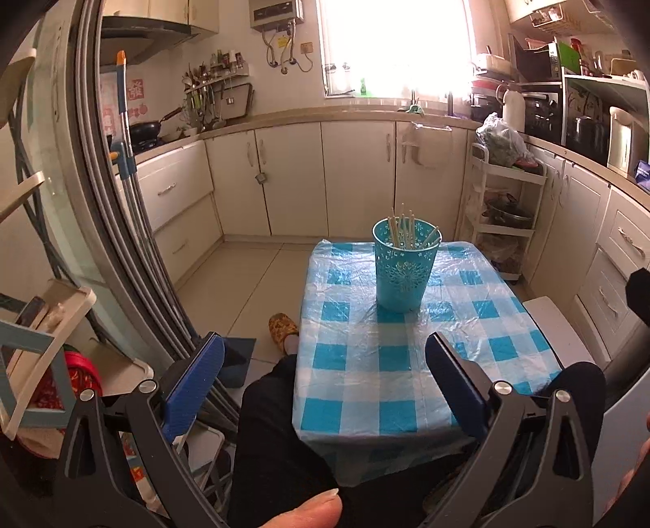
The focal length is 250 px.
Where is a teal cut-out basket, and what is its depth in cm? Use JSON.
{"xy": [402, 270], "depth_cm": 41.3}
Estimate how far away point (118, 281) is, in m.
0.291
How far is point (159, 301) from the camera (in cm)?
39.4
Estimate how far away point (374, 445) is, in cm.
28.5
